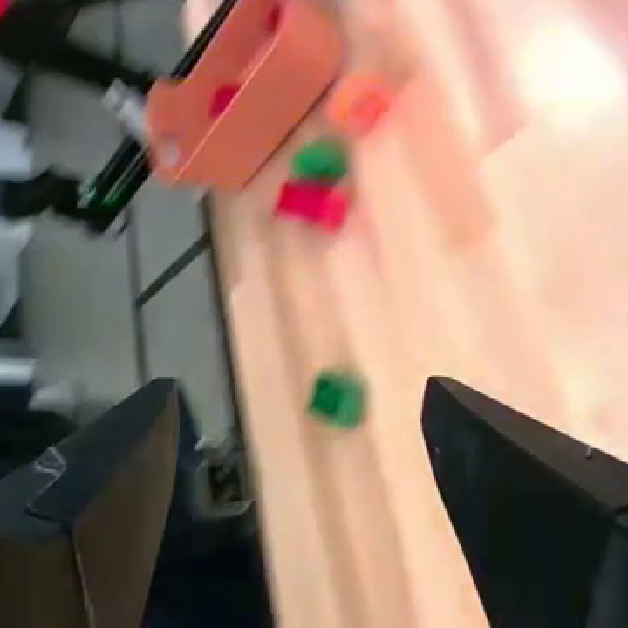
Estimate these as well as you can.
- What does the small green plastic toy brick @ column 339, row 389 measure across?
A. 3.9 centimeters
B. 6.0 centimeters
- A
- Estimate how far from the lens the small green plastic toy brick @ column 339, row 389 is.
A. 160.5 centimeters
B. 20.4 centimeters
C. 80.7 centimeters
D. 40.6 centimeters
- D
